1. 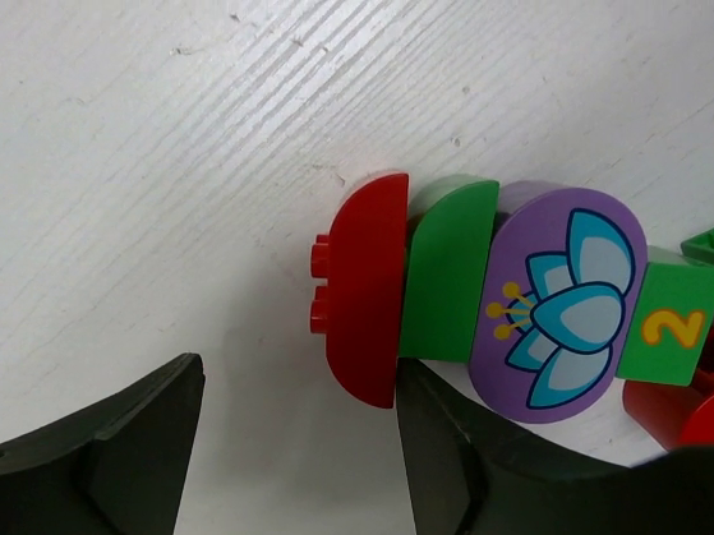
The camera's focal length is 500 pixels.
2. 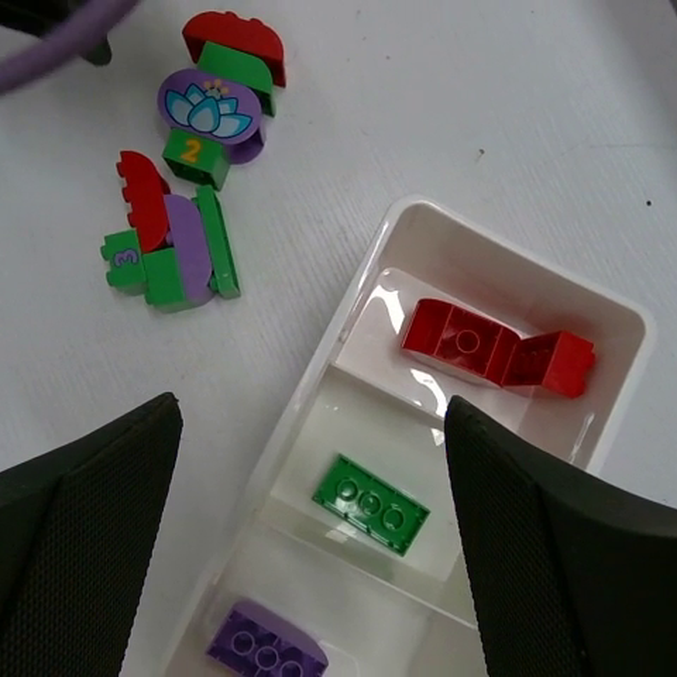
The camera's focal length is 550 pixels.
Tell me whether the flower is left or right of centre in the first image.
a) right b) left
a
